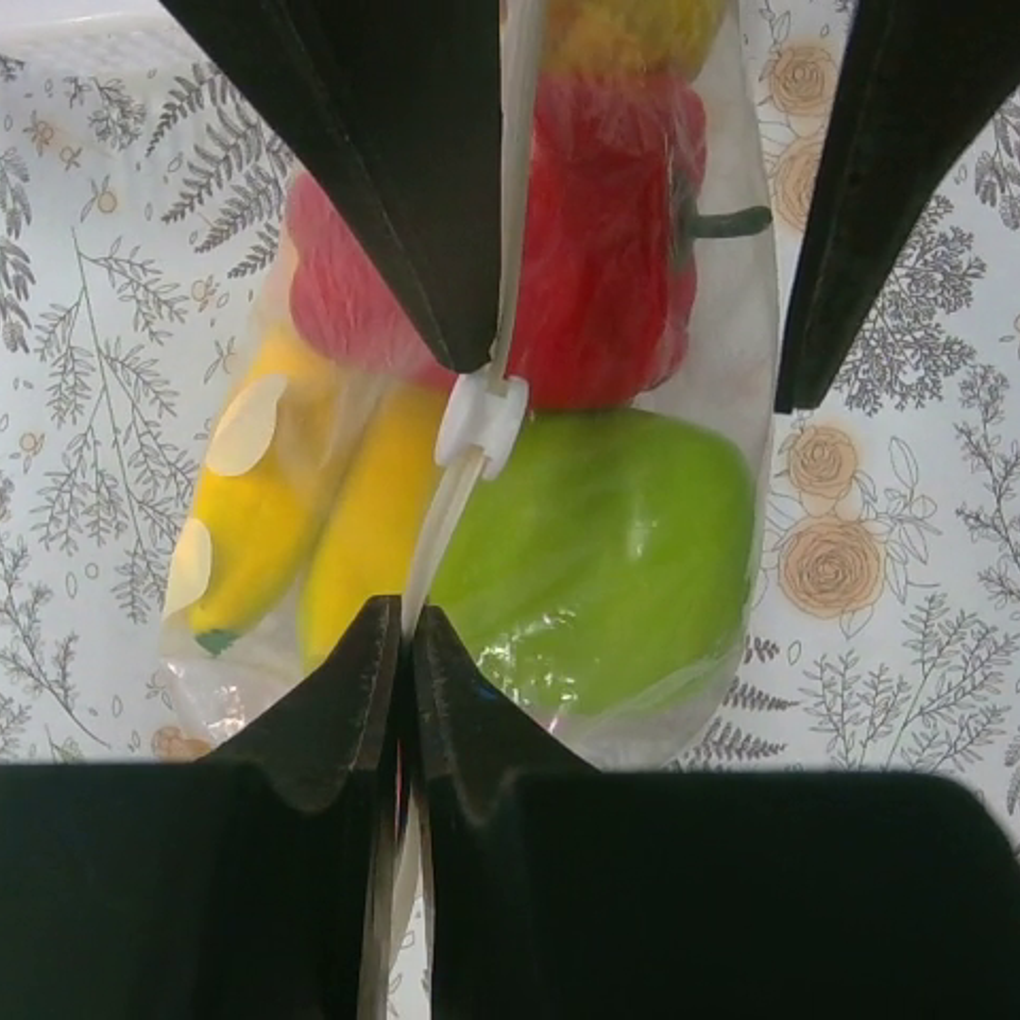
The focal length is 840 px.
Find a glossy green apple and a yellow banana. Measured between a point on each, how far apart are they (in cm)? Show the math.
Glossy green apple: pixel (593, 583), depth: about 18.1 cm
Yellow banana: pixel (287, 430), depth: about 19.3 cm
Offset in the image plane: about 7.6 cm
Depth offset = 19.3 - 18.1 = 1.2 cm
Straight-line distance = sqrt(offset in the image plane^2 + depth offset^2) = sqrt(7.6^2 + 1.2^2) = 7.7 cm
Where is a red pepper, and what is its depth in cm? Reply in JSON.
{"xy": [617, 160], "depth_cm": 16.3}
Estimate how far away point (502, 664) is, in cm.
18.0
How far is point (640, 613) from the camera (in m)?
0.181
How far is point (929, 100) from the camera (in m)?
0.062
